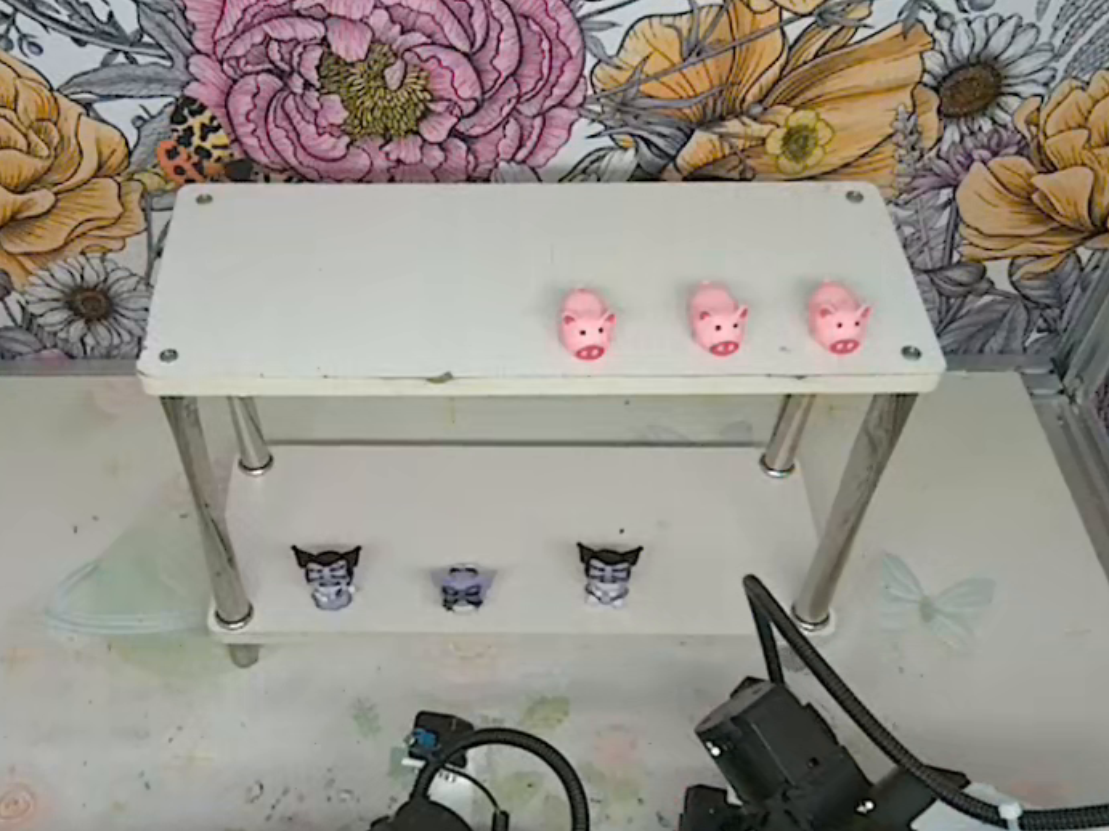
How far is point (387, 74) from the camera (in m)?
1.02
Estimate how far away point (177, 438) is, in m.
0.79
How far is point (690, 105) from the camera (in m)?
1.05
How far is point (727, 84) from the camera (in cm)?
103.8
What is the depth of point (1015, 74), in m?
1.03
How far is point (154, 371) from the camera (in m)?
0.74
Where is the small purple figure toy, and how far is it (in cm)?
(461, 591), 94.0 cm
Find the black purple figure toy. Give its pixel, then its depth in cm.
(607, 573), 94.2 cm
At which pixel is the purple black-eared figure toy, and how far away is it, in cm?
(331, 586), 94.2 cm
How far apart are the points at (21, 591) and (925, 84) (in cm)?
88.7
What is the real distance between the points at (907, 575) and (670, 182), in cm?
41.1
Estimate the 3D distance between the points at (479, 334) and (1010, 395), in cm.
72.9
